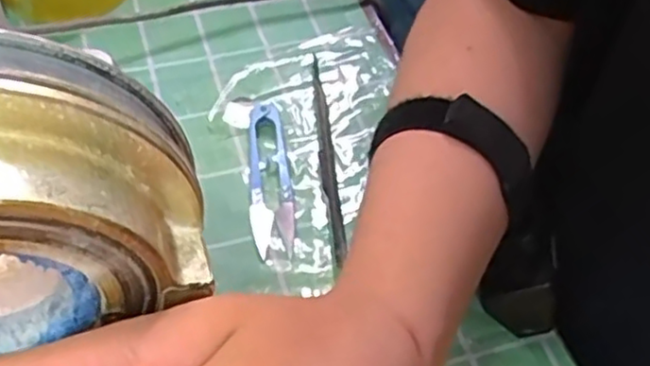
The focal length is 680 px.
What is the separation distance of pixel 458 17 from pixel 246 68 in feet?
0.527

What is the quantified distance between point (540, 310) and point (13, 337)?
0.720ft

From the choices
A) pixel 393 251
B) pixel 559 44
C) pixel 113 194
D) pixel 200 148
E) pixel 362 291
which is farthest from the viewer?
pixel 200 148

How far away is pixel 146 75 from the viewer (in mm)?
434

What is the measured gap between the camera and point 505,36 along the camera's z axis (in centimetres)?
32.7

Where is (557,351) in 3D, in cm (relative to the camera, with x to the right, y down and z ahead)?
(11.4, 8.3, 33.1)

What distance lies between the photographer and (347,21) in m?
0.481

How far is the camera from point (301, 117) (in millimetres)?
419

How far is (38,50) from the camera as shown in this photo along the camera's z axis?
159 mm

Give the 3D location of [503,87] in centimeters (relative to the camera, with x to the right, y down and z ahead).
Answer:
(8.4, -4.5, 32.7)

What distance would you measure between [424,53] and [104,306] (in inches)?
8.34

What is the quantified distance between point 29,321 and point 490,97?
227 mm

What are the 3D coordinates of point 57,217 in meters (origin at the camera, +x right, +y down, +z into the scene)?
(-0.060, 0.008, 0.148)

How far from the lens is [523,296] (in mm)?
305

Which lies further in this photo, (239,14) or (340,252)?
(239,14)

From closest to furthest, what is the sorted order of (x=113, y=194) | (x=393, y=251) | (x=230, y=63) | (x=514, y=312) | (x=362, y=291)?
(x=113, y=194) < (x=362, y=291) < (x=393, y=251) < (x=514, y=312) < (x=230, y=63)

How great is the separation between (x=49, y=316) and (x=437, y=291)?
124mm

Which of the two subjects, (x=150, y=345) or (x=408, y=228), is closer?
(x=150, y=345)

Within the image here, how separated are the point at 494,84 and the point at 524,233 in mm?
73

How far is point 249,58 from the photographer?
451mm

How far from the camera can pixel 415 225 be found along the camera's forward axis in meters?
0.245

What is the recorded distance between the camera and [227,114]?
0.413 m

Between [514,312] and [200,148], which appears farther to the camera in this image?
[200,148]
